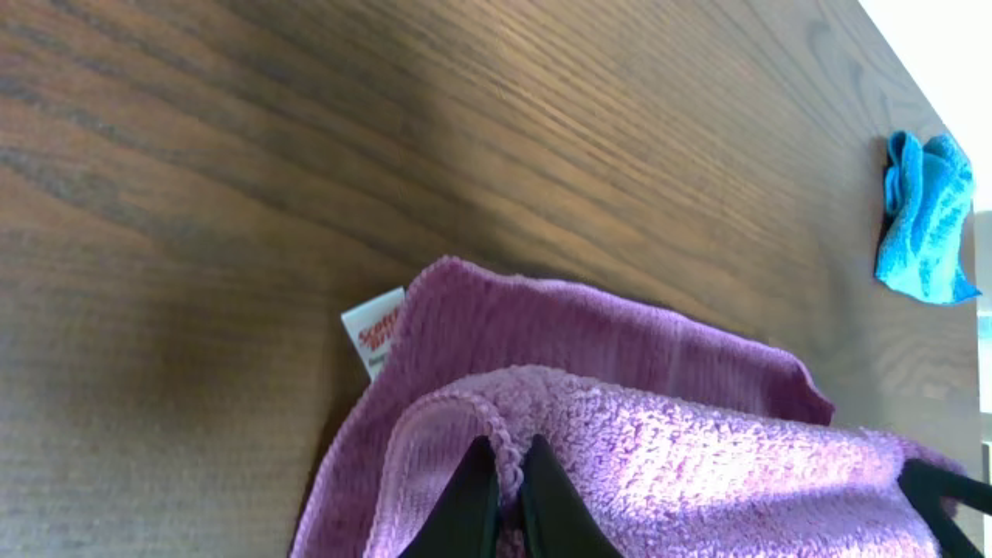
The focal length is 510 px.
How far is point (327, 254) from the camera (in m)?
0.15
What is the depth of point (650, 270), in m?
0.25
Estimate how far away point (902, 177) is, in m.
0.47
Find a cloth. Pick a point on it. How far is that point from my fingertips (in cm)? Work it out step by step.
Where the fingertips would meet: pixel (495, 457), depth ≈ 9.5 cm
Cloth: pixel (927, 177), depth ≈ 47.3 cm
Forward = object depth - fingertip depth = 47.3 - 9.5 = 37.8 cm
Right of the fingertips ≈ 40.7 cm
Down from the fingertips ≈ -13.1 cm
Distance = sqrt(forward^2 + right^2 + down^2) = sqrt(37.8^2 + 40.7^2 + (-13.1)^2) = 57.1 cm
